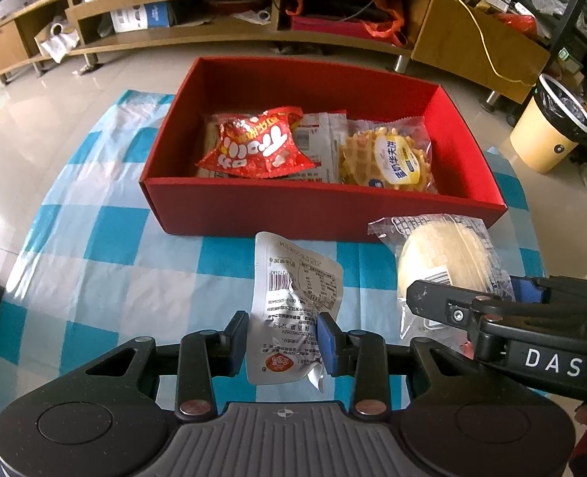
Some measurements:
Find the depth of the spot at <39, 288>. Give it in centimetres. about 19.4 cm
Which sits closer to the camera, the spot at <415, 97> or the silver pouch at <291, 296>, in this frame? the silver pouch at <291, 296>
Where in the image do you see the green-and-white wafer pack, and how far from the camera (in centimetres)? I don't see any green-and-white wafer pack in this image.
